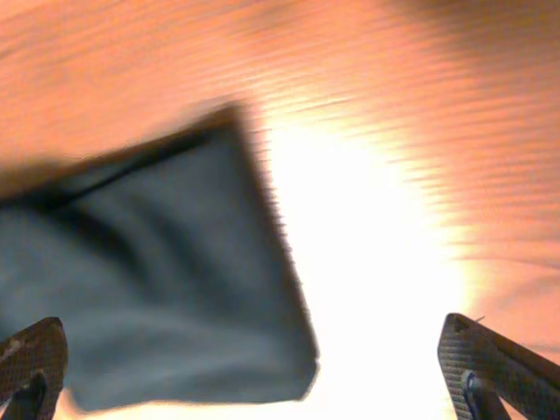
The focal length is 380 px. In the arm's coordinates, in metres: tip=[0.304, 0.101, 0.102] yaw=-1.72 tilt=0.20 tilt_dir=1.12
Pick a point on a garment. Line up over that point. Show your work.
Garment: at (134, 250)
Going straight down, the gripper lands at: (291, 198)
Gap right in the image ~ -0.085 m
Gap up in the image ~ -0.032 m
Image right, in the arm's axes = (cos(yaw), sin(yaw)) = (cos(-1.72), sin(-1.72)) = (-0.149, -0.989)
Image up, in the arm's axes = (-sin(yaw), cos(yaw)) = (0.989, -0.149)
Move = gap right * image right + gap up * image up = -0.085 * (-0.149, -0.989) + (-0.032) * (0.989, -0.149) = (-0.019, 0.089) m
Goal = tip + move = (0.304, 0.101) + (-0.019, 0.089) = (0.285, 0.190) m
Length of the move = sqrt((-0.019)**2 + 0.089**2) = 0.091 m
Lined up before moving (within 0.02 m)? 0.091 >= 0.02, so no
